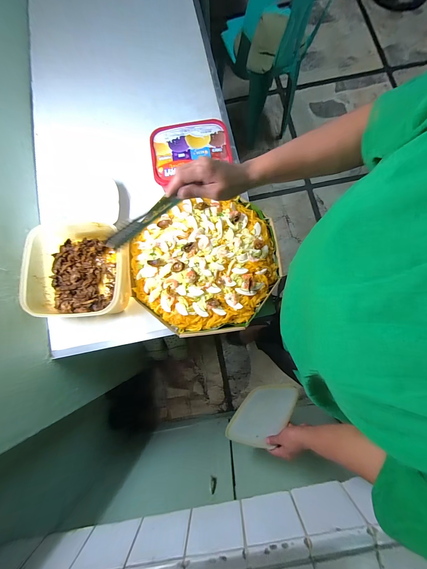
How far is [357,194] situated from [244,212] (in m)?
0.357

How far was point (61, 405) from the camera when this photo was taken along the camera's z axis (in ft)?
1.803

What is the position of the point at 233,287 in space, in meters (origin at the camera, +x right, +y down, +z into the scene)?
(0.047, 0.006, 0.516)

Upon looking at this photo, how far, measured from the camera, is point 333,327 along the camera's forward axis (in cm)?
21.0

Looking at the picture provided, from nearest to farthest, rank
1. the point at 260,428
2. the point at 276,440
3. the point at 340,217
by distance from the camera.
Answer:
1. the point at 340,217
2. the point at 276,440
3. the point at 260,428

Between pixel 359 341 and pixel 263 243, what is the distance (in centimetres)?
37.5

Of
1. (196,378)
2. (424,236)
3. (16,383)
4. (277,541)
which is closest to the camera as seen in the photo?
(424,236)

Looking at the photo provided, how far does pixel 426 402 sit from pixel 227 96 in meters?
2.006

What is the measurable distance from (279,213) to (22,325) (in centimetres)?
128.4

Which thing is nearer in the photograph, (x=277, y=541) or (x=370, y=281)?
(x=370, y=281)

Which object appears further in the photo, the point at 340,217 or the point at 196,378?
the point at 196,378

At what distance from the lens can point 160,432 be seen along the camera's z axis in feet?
3.487

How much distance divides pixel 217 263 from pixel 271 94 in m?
1.540

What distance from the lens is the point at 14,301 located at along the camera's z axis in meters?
0.483

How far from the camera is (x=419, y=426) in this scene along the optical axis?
15.1 centimetres

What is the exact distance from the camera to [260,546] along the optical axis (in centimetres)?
40.0

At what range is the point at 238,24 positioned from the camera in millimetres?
1030

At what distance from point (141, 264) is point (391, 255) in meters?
0.473

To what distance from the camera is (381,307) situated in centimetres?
17.9

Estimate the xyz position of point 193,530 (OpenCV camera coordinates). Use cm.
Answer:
(-3.9, 47.9, 43.5)

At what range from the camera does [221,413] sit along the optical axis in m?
1.169

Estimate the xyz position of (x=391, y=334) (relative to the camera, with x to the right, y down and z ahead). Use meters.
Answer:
(0.130, 0.037, 0.164)

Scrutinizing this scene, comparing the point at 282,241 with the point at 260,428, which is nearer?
the point at 260,428
